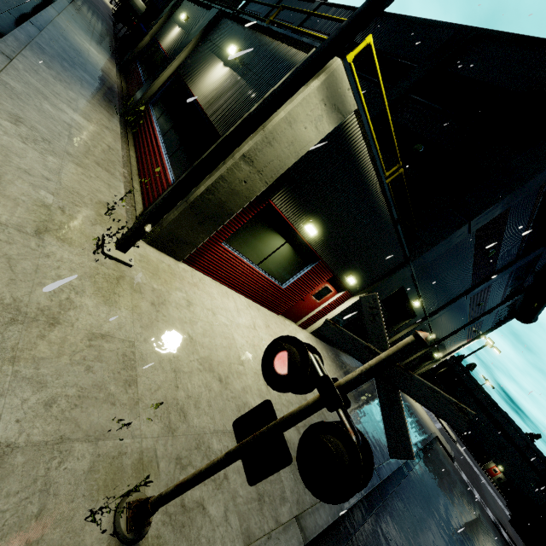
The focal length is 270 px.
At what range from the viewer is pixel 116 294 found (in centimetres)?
404

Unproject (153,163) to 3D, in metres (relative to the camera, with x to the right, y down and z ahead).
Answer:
(-3.32, -3.04, 7.57)

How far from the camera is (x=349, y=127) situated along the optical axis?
5.71 meters

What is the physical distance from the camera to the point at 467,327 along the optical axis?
22.4 m

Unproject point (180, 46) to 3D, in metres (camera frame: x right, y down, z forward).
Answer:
(-3.48, -8.50, 10.25)

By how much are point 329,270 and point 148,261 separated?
586cm

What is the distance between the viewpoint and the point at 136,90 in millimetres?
12062

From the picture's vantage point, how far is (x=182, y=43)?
1032 cm

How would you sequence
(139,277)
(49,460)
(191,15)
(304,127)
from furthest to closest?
(191,15), (304,127), (139,277), (49,460)

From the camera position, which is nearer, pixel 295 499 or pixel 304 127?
pixel 295 499

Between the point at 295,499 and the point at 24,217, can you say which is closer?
the point at 24,217

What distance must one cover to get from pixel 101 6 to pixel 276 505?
38624 mm

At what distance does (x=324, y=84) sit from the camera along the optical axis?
4711 mm

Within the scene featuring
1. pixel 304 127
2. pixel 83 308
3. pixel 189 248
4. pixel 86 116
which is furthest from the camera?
pixel 86 116

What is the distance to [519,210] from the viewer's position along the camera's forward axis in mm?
11406

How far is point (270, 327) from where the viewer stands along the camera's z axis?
8320mm

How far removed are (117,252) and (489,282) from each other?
1928cm

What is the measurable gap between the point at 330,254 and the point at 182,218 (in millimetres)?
4820

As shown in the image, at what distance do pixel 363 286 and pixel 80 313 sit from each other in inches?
381

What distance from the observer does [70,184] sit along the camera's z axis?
4.80 meters

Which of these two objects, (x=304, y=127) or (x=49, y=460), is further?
(x=304, y=127)

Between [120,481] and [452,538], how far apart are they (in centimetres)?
1441

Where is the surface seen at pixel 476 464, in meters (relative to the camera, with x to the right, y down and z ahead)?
(38.27, 36.02, 51.34)
